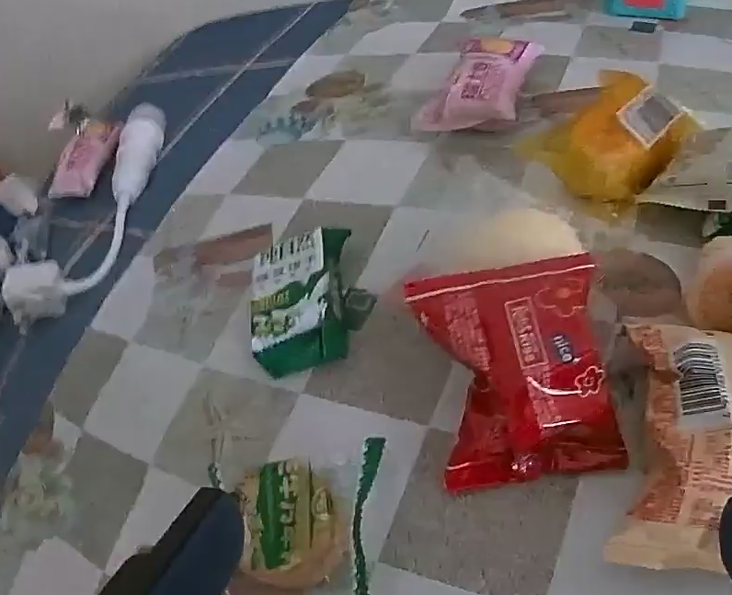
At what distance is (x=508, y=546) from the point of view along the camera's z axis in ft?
0.627

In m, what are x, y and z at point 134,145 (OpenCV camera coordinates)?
(-0.201, -0.128, 0.442)

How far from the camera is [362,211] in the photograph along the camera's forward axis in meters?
0.333

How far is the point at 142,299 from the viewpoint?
1.152ft

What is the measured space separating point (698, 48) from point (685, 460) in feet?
1.158

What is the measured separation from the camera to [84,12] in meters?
0.768

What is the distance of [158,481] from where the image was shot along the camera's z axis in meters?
0.261

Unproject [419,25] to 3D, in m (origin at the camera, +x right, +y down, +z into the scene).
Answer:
(0.040, -0.255, 0.484)

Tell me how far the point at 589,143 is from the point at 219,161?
0.929 feet

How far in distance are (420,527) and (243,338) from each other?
0.472 feet

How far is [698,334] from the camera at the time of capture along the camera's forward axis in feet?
0.613

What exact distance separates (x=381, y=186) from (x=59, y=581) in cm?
29.6

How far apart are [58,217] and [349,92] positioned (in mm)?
293

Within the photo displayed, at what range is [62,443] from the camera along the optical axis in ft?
0.981

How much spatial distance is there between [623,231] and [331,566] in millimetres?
211

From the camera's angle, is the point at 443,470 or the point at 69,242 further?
the point at 69,242

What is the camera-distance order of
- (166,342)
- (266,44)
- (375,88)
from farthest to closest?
(266,44) > (375,88) > (166,342)

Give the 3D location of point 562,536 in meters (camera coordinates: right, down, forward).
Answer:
(0.070, 0.089, 0.186)

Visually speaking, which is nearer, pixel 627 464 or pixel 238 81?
pixel 627 464

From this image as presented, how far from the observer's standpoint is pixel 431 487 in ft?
0.709

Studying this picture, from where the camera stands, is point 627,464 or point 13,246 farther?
point 13,246

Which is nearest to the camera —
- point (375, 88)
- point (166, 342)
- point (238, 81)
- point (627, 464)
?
point (627, 464)

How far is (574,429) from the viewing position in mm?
190
